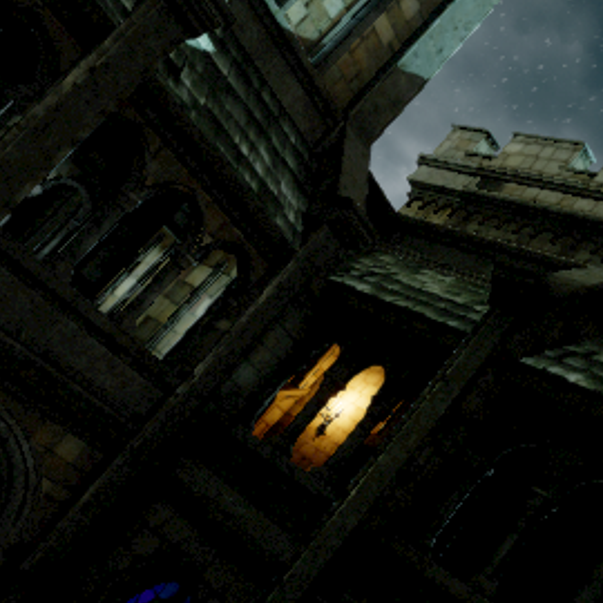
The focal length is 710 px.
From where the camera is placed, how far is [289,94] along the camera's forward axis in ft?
37.3

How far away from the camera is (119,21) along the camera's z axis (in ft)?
28.0

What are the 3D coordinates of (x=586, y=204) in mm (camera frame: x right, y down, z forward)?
(6080, -2075, 14978)

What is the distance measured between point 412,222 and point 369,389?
415cm

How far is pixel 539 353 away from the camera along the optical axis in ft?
25.8

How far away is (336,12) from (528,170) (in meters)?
7.12

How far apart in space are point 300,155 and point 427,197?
8.12 m

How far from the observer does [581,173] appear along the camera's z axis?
15.7 meters

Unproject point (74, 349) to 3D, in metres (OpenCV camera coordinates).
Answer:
(-2.54, 0.65, 9.11)

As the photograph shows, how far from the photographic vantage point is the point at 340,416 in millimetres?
14965

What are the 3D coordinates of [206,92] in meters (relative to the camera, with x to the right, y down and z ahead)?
(-0.99, -2.36, 9.52)

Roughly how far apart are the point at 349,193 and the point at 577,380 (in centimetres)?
474

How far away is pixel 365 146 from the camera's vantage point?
11.9 metres

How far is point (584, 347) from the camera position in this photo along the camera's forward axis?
8.14 m

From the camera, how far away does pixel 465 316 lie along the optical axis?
876 cm

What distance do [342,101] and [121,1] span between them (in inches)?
161

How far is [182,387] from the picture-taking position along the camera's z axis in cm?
967
